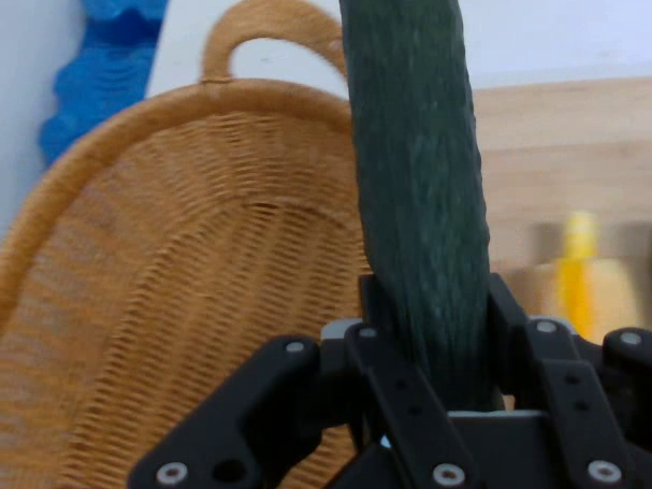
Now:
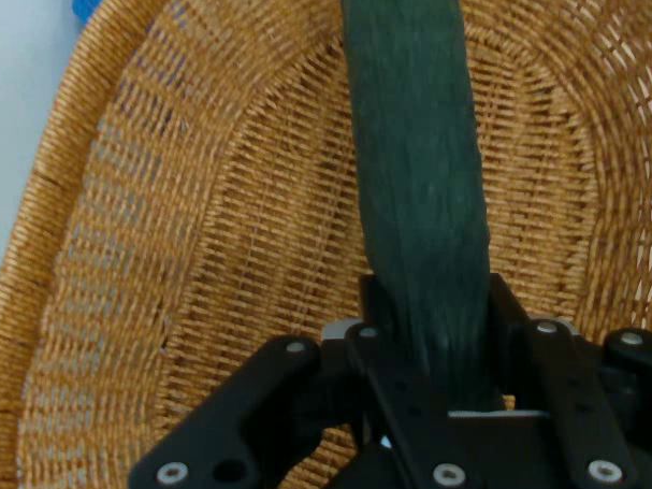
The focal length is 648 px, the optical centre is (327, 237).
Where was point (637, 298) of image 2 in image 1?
hidden
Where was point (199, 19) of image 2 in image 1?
[124, 183]
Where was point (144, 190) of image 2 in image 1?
[68, 308]
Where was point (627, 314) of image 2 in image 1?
hidden
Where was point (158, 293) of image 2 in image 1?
[69, 390]
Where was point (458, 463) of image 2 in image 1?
on the gripper
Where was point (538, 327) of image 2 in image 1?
on the gripper
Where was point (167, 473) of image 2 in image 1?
on the gripper
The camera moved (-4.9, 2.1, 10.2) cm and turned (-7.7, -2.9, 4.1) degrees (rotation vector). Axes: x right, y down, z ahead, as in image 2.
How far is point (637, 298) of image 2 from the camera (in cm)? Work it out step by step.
In image 1: hidden, so can't triangulate
Estimated depth ≈ 26.3 cm
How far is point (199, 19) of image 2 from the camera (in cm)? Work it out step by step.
In image 1: (124, 183)
Lens distortion: small
Corrected for the turn = (124, 183) rotated by (7.7, 2.9, -4.1) degrees = (150, 109)
Disparity in y = 109 − 19 = 90 px
Pixels from centre = 109 − 237 = -128 px
Depth = (focal length × move down − pixels from centre × move ahead) / disparity = (648 × 2.1 − (-128) × 10.2) / 90 = (1360.8 − (-1305.6)) / 90 = 2666.4 / 90 = 29.6 cm
